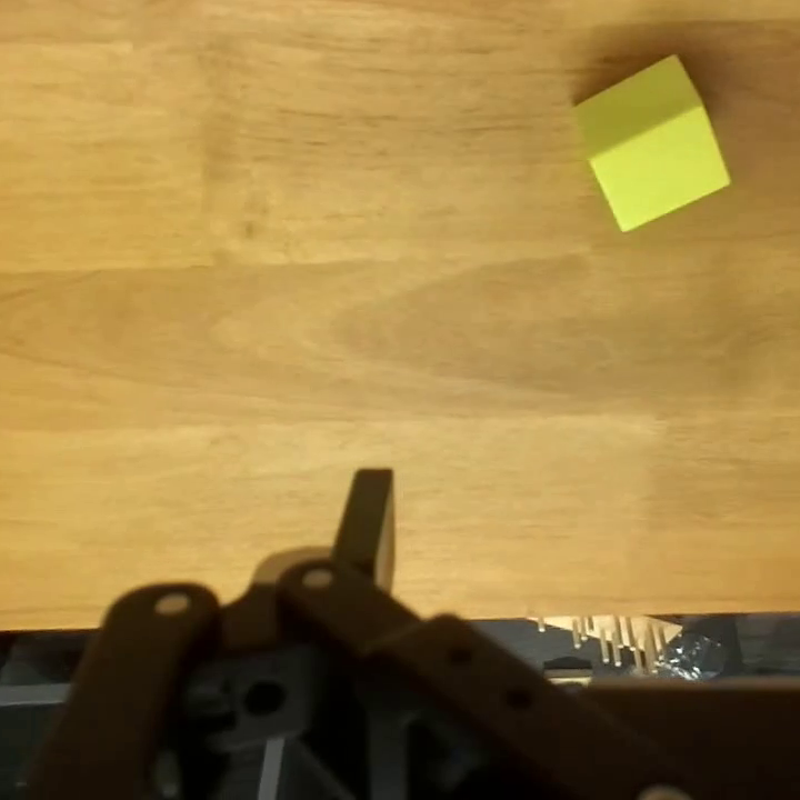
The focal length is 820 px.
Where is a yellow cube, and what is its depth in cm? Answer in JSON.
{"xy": [653, 151], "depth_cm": 23.0}
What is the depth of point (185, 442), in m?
0.340
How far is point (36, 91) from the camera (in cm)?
24.4
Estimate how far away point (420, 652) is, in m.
0.092
